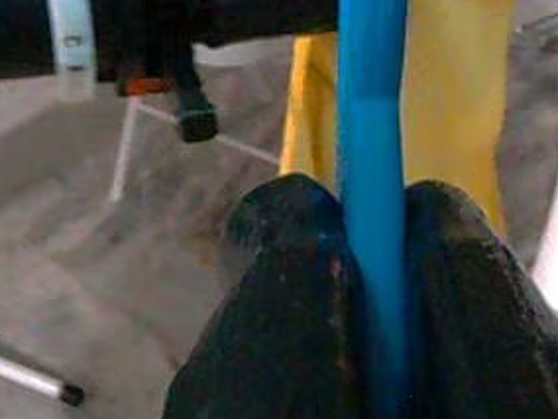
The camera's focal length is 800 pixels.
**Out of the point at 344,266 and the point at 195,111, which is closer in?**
the point at 344,266

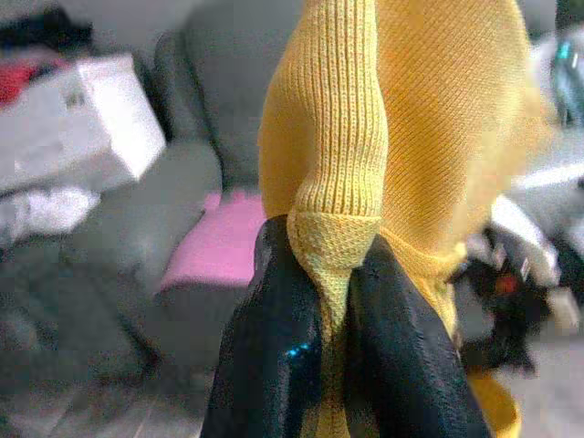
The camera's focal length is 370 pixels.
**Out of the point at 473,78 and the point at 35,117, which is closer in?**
the point at 473,78

